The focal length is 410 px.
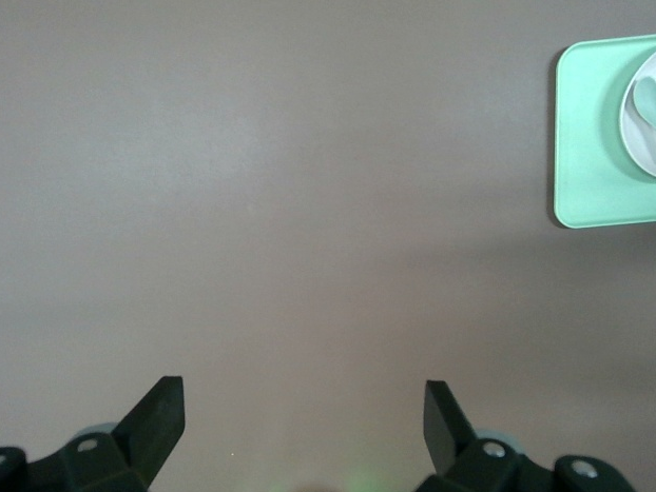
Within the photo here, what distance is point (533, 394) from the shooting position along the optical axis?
2.241 feet

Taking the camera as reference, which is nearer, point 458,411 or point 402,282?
point 458,411

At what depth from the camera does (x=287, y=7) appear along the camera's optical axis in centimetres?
57.6

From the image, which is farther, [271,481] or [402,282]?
[271,481]

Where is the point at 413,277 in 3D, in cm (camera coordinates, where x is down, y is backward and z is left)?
(5.0, -64.8, -13.6)

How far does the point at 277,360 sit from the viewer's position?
67.5 centimetres

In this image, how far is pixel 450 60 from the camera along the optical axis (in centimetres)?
58.8

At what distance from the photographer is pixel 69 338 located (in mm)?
671

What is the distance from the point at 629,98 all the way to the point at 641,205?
0.535 feet

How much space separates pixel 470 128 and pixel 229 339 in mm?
502

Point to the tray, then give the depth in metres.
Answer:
[597, 151], 0.605 metres

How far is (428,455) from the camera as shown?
0.71m

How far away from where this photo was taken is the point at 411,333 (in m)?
0.67

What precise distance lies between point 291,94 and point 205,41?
0.14 m

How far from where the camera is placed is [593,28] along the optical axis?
578mm

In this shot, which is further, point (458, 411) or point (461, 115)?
point (461, 115)

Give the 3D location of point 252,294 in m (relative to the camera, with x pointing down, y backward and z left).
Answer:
(0.078, -0.654, 0.120)

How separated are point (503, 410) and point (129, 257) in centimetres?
66.9
